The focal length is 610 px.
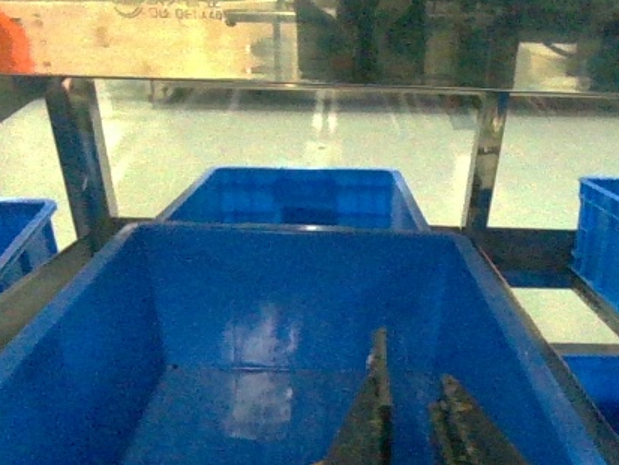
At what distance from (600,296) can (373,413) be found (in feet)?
3.202

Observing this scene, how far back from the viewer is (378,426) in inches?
3.18

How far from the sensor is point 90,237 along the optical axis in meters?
1.016

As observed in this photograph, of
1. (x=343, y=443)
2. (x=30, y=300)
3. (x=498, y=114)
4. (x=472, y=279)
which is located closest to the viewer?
(x=343, y=443)

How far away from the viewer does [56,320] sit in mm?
440

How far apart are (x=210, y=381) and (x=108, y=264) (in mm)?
190

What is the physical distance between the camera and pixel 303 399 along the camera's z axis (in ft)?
2.064

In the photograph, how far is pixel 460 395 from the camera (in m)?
0.091

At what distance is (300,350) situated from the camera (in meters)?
0.675

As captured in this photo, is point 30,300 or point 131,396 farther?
point 30,300

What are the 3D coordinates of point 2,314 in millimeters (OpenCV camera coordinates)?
(-368, 100, 743)

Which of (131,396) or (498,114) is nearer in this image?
(131,396)

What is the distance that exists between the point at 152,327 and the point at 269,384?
138 millimetres

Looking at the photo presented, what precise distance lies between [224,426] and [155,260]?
7.45 inches

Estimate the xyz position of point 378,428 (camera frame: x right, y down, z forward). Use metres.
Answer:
(0.009, 0.027, 0.081)

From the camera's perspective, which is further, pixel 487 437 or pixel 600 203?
pixel 600 203

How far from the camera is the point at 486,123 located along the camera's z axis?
0.958 m

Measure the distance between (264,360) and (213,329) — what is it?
67 millimetres

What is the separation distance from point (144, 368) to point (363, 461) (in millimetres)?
580

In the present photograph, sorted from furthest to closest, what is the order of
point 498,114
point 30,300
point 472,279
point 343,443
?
point 498,114 → point 30,300 → point 472,279 → point 343,443

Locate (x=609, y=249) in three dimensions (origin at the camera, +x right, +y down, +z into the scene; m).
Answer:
(0.476, 0.027, 0.925)

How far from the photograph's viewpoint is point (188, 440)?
569 mm

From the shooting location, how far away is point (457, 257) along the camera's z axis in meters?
0.595
